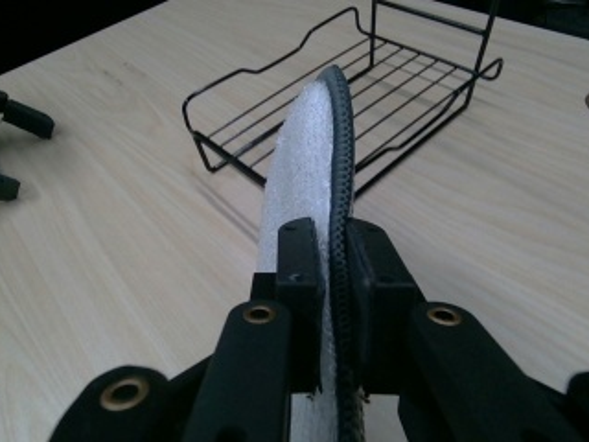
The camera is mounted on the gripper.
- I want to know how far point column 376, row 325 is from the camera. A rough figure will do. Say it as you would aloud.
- three inches
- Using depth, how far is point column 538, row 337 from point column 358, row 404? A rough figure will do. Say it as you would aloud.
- seven inches
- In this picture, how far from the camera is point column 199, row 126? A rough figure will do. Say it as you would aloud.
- fourteen inches
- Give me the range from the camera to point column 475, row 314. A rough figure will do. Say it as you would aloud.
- nine inches
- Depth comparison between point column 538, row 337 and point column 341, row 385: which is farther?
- point column 538, row 337
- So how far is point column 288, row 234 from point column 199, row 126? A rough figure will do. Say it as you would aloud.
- twelve inches
